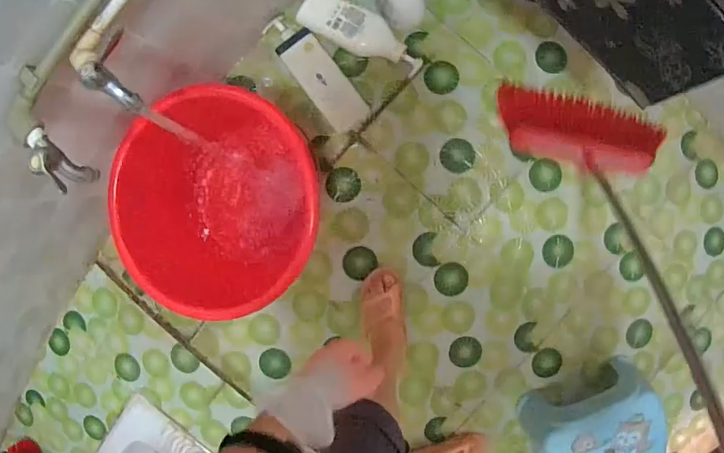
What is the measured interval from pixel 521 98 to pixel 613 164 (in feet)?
0.844

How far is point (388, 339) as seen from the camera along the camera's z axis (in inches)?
39.36

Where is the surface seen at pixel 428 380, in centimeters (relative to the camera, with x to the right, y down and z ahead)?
(14.4, 34.4, 106.4)

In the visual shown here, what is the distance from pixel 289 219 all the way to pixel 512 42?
1.983 ft

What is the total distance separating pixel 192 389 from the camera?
1083 millimetres

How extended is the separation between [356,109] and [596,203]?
55.2cm

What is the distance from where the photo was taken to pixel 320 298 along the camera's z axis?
1.064 metres

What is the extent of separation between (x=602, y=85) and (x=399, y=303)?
2.148 feet

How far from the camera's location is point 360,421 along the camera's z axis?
598 millimetres

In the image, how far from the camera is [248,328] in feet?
3.536

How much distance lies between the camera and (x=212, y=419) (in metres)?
1.071

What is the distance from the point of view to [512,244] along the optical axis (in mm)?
1025

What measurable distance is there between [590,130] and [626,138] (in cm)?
9.5

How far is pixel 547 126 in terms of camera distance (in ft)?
3.268

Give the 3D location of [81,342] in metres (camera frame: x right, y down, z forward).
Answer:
(-0.723, 0.279, 1.090)

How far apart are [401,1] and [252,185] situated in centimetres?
45.9

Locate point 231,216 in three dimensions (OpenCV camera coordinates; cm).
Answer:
(-26.7, -2.1, 99.0)

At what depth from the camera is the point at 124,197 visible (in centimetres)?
100.0
